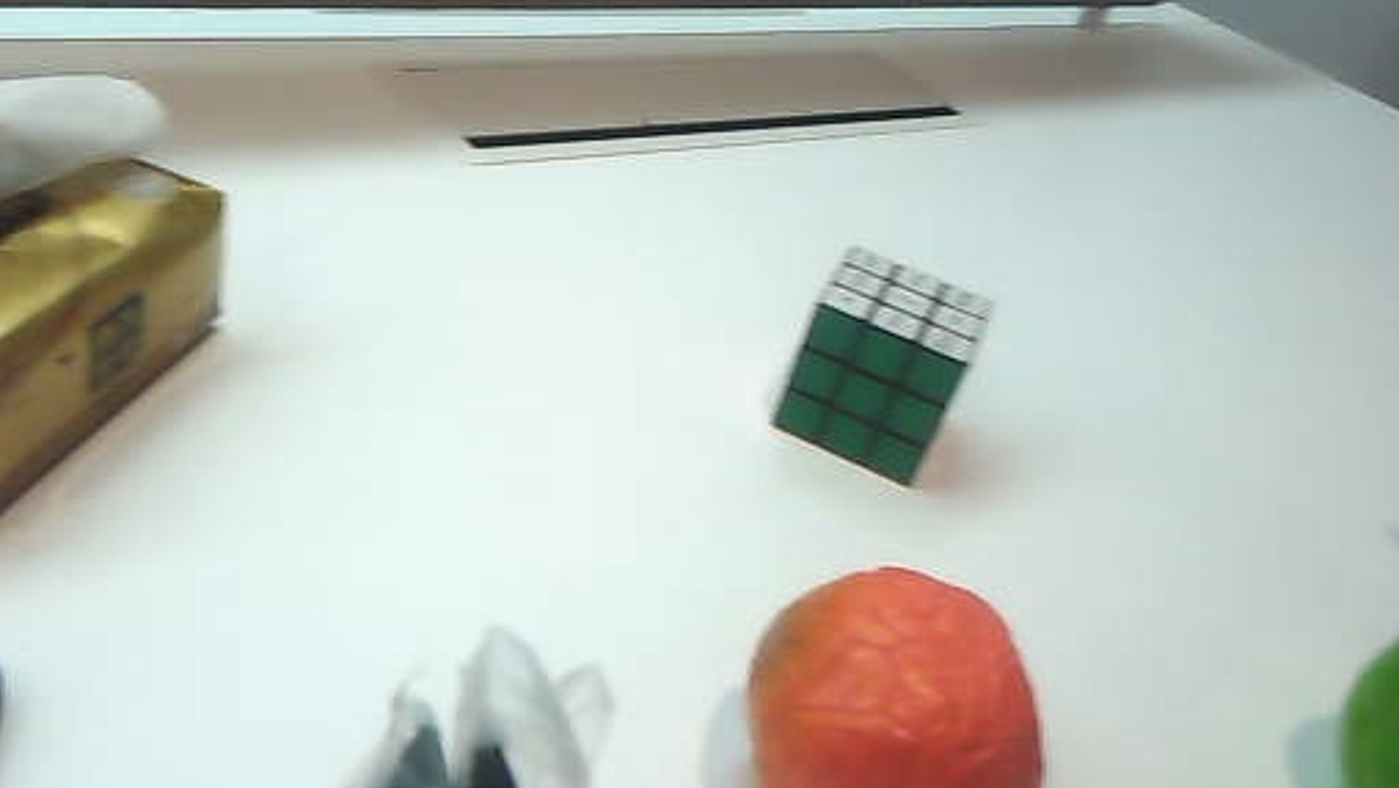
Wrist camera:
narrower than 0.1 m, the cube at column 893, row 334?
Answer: yes
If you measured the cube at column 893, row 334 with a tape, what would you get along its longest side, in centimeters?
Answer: Best guess, 7.7 cm.
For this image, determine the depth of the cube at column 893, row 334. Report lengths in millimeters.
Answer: Somewhere near 442 mm.
